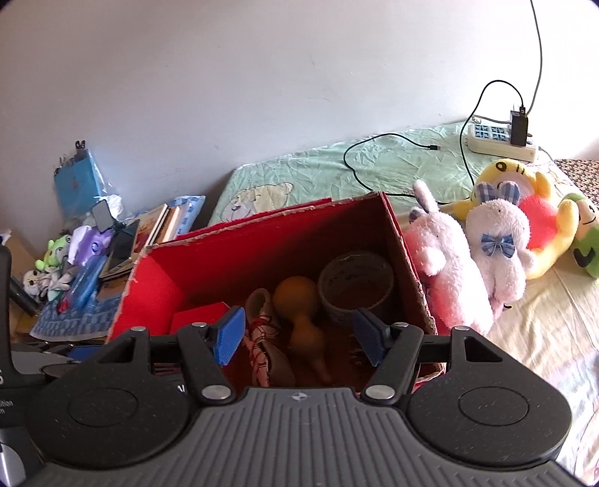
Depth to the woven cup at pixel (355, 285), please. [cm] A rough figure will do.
34 cm.
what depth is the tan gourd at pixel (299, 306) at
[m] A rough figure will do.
0.29 m.
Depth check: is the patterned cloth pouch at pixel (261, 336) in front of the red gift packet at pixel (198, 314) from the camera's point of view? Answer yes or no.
Yes.
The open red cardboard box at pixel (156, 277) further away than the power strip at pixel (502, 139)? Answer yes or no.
No.
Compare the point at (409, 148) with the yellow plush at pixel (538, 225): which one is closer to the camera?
The yellow plush at pixel (538, 225).
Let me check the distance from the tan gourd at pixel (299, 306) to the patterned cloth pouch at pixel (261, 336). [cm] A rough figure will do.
5 cm.
